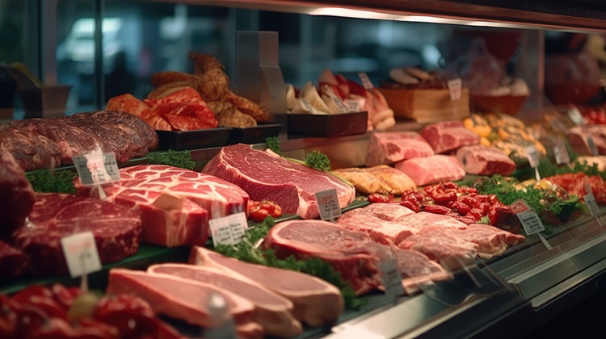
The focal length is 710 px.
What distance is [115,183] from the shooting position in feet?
11.0

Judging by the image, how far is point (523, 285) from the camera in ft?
10.8

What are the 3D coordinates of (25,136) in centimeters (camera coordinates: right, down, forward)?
(-130, -15, 333)

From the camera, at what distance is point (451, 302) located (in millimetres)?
2893

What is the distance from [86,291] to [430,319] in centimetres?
129

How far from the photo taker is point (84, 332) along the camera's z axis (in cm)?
187

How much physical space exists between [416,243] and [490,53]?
383 centimetres

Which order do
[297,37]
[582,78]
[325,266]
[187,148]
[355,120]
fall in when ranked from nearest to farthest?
[325,266], [187,148], [355,120], [582,78], [297,37]

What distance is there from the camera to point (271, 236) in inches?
121

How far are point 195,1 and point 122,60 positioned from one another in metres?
9.09

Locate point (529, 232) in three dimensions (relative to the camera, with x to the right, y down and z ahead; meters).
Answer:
(1.26, 0.35, 3.94)

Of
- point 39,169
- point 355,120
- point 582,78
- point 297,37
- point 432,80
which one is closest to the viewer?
point 39,169

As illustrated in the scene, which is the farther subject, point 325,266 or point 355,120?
point 355,120

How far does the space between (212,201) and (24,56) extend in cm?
860

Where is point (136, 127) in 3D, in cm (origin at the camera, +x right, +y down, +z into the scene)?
(-89, -23, 381)

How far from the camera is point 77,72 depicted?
10922mm

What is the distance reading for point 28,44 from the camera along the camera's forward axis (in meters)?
10.7

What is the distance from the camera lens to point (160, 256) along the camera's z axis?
2.93 m

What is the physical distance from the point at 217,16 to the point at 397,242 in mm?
9284

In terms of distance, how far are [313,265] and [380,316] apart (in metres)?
0.32

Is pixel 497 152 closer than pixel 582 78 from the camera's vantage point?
Yes

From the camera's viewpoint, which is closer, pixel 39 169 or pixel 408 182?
pixel 39 169

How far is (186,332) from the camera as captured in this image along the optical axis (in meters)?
2.27
